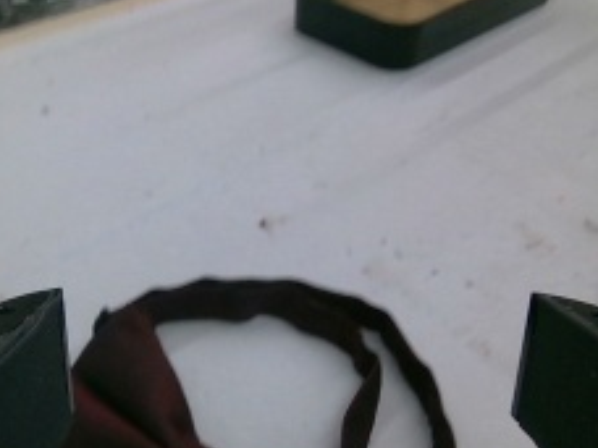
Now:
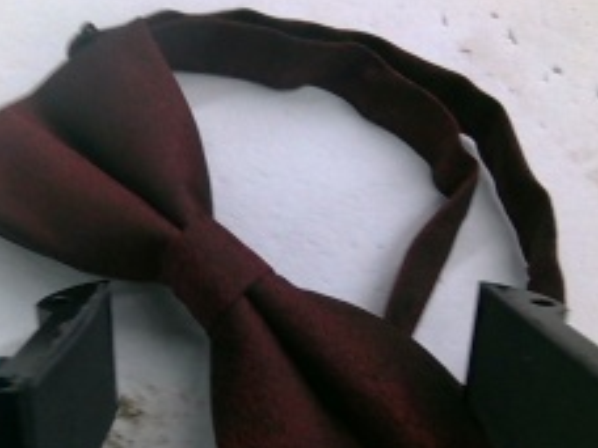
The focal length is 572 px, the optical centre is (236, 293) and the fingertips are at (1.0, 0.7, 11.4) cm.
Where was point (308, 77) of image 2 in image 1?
[258, 309]
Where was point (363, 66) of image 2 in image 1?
[292, 298]
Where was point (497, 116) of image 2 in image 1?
[386, 321]
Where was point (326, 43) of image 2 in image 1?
[265, 288]
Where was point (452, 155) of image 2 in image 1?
[361, 351]
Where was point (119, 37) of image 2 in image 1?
[121, 318]
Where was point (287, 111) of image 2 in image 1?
[244, 337]
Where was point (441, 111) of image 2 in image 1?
[349, 323]
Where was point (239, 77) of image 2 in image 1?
[210, 317]
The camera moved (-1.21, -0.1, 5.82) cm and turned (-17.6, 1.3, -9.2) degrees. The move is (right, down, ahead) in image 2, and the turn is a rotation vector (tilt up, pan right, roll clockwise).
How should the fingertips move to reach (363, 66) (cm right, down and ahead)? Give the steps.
In image 1: (292, 298)
Lens distortion: small
With the camera's turn undone = (292, 298) rotated by (17.6, -1.3, 9.2) degrees = (294, 126)
Disparity in x = 294 − 363 = -69 px
Pixels from centre = 294 − 236 = 58 px
Depth = (focal length × move right − pixels from centre × move ahead) / disparity = (572 × (-1.21) − 58 × 5.82) / (-69) = (-692.12 − 337.56) / (-69) = -1029.68 / (-69) = 14.9 cm
Right of the camera = (x − centre x) × depth / focal length = (363 − 236) × 14.9 / 572 = 3.3 cm
Down from the camera = (y − centre y) × depth / focal length = (66 − 293) × 14.9 / 572 = -5.9 cm
From the fingertips = (right, down, depth) − fingertips = (3.3, -5.9, 14.9) − (1.0, 0.7, 11.4) = (2.3, -6.6, 3.5) cm
Between the fingers? no
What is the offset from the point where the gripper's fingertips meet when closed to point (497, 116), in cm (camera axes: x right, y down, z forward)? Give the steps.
In image 1: (386, 321)
Lens distortion: small
With the camera's turn undone = (386, 321) rotated by (17.6, -1.3, 9.2) degrees = (384, 167)
Disparity in x = 384 − 497 = -113 px
Pixels from centre = 384 − 236 = 148 px
Depth = (focal length × move right − pixels from centre × move ahead) / disparity = (572 × (-1.21) − 148 × 5.82) / (-113) = (-692.12 − 861.36) / (-113) = -1553.48 / (-113) = 13.7 cm
Right of the camera = (x − centre x) × depth / focal length = (497 − 236) × 13.7 / 572 = 6.3 cm
Down from the camera = (y − centre y) × depth / focal length = (116 − 293) × 13.7 / 572 = -4.2 cm
From the fingertips = (right, down, depth) − fingertips = (6.3, -4.2, 13.7) − (1.0, 0.7, 11.4) = (5.3, -4.9, 2.3) cm
Between the fingers? no
